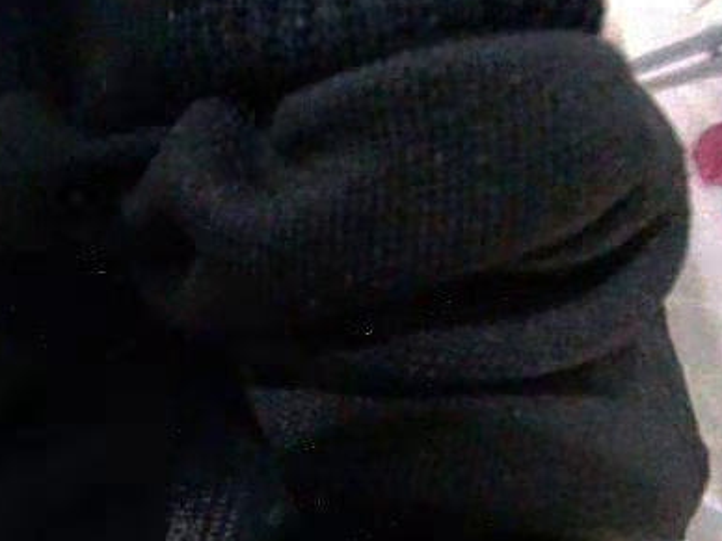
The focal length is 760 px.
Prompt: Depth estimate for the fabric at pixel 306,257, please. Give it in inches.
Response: 2.2 inches

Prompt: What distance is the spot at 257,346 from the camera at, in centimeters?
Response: 6.4 centimeters

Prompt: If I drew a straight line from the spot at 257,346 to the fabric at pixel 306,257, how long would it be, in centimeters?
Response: 1.2 centimeters

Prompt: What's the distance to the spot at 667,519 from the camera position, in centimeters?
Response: 6.9 centimeters

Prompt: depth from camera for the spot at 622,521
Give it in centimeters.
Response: 6.5 centimeters

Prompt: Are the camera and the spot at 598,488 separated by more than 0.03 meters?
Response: yes

